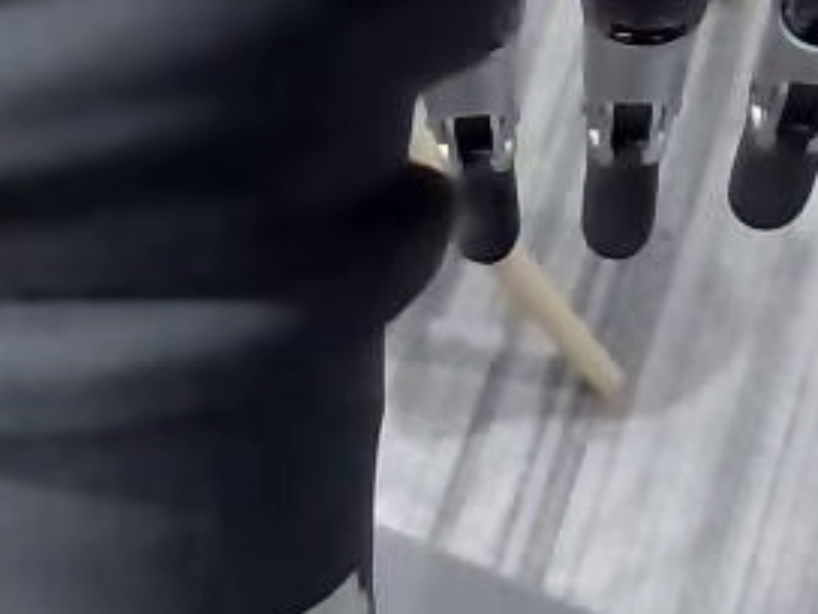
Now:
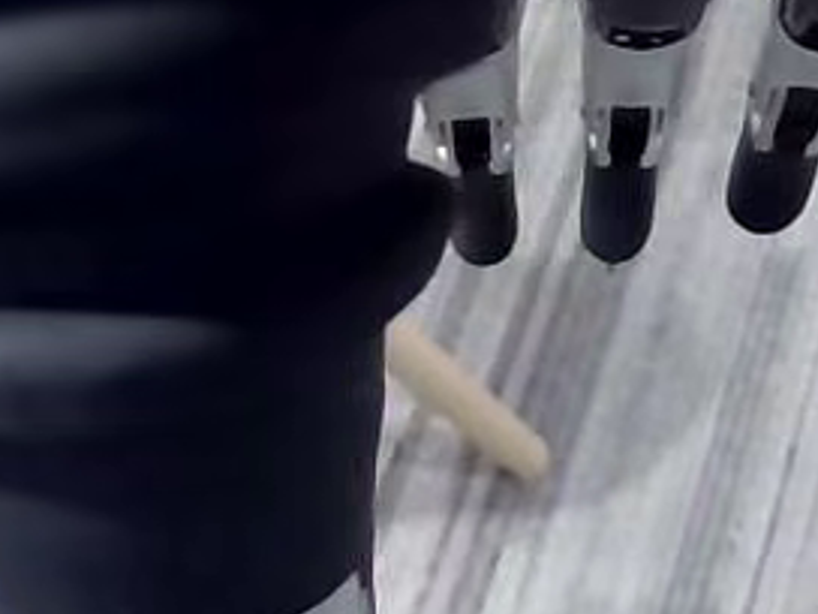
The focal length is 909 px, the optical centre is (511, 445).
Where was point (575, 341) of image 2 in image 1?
[638, 289]
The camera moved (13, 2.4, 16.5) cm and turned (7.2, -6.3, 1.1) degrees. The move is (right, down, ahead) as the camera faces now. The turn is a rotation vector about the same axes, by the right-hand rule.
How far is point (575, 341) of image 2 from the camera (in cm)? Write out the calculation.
In image 1: (638, 289)
Lens distortion: small
With the camera's turn undone = (638, 289) rotated by (-7.2, 6.3, -1.1) degrees = (738, 399)
Parallax in x = 738 - 575 = 163 px
Pixels from centre = 738 - 511 = 227 px
Depth = (focal length * move right - pixels from centre * move ahead) / parallax = (909 * 13 - 227 * 16.5) / 163 = (11817 - 3745.5) / 163 = 8071.5 / 163 = 49.5 cm
